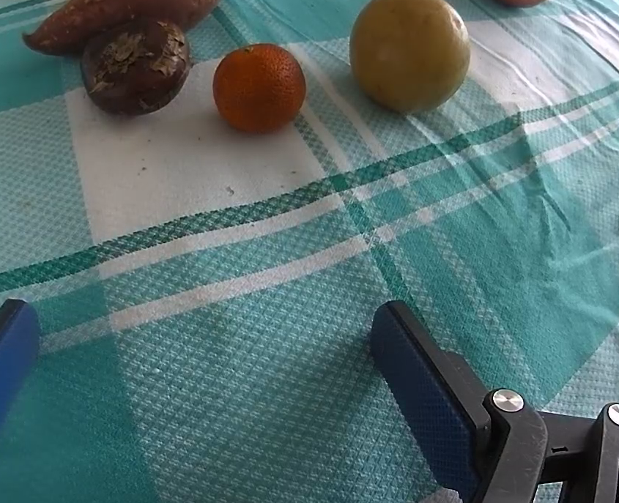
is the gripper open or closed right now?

it's open, with its fingers spread apart and nothing between them.

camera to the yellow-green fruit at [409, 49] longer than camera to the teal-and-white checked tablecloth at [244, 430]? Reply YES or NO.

YES

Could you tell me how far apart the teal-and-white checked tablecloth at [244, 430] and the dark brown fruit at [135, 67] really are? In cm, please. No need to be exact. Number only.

12

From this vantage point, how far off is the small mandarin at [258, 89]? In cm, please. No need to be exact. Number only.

14

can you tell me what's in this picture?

an open gripper with blue pads reaches over a checked cloth where a small orange fruit, a round yellow-green one, a dark brown roundish item and a long reddish-brown item are laid out.

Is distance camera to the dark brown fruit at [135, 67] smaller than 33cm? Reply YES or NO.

YES

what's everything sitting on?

a teal and white checked cloth

